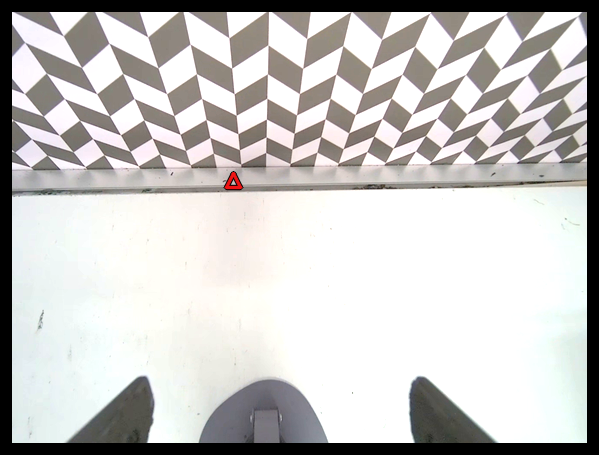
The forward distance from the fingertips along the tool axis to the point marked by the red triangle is 21 centimetres.
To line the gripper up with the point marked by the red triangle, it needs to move 3 centimetres left.
